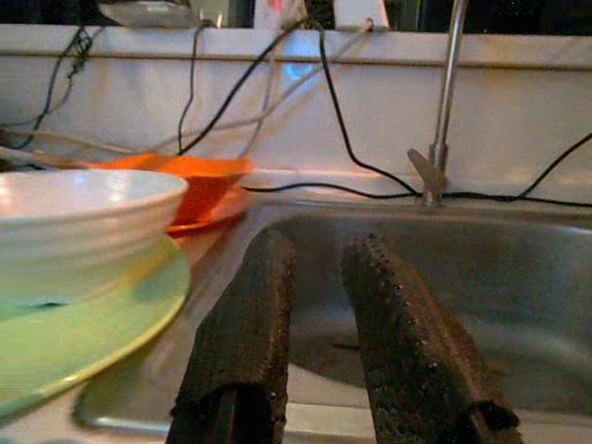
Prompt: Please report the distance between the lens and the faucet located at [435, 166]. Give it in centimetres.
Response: 52.8 centimetres

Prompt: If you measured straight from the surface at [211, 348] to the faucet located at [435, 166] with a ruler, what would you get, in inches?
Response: 20.4 inches

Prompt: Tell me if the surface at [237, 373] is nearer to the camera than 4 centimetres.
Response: no

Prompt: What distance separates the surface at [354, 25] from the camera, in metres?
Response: 0.497 metres

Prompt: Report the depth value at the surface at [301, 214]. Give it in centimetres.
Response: 49.8 centimetres

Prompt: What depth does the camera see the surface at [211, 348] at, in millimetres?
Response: 64 millimetres

